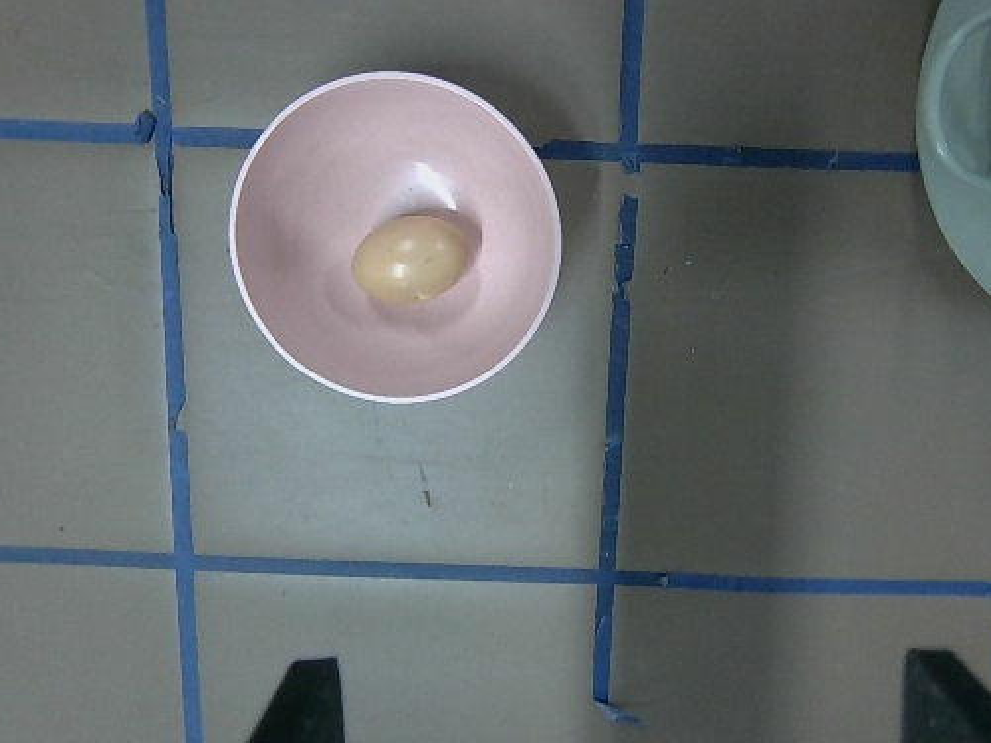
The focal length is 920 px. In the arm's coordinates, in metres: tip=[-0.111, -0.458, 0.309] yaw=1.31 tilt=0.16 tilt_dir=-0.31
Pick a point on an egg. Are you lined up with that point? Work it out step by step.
Egg: at (413, 258)
Going straight down, the gripper lands at: (573, 300)
Error right in the picture ≈ -0.074 m
Error up in the picture ≈ 0.028 m
Picture right, in the arm's axes = (cos(yaw), sin(yaw)) = (cos(1.31), sin(1.31)) = (0.258, 0.966)
Picture up, in the arm's axes = (-sin(yaw), cos(yaw)) = (-0.966, 0.258)
Move = error right × picture right + error up × picture up = -0.074 × (0.258, 0.966) + 0.028 × (-0.966, 0.258) = (-0.046, -0.064) m
Target = tip + move = (-0.111, -0.458) + (-0.046, -0.064) = (-0.157, -0.522) m
Distance to move = √((-0.046)² + (-0.064)²) = 0.079 m
Lined up (within 0.02 m)? 0.079 ≥ 0.02, so no
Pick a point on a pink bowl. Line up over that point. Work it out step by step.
Pink bowl: at (377, 147)
Going straight down, the gripper lands at: (573, 300)
Error right in the picture ≈ -0.093 m
Error up in the picture ≈ 0.077 m
Picture right, in the arm's axes = (cos(yaw), sin(yaw)) = (cos(1.31), sin(1.31)) = (0.258, 0.966)
Picture up, in the arm's axes = (-sin(yaw), cos(yaw)) = (-0.966, 0.258)
Move = error right × picture right + error up × picture up = -0.093 × (0.258, 0.966) + 0.077 × (-0.966, 0.258) = (-0.098, -0.070) m
Target = tip + move = (-0.111, -0.458) + (-0.098, -0.070) = (-0.209, -0.528) m
Distance to move = √((-0.098)² + (-0.070)²) = 0.120 m
Already lined up (within 0.02 m)? 0.120 ≥ 0.02, so no
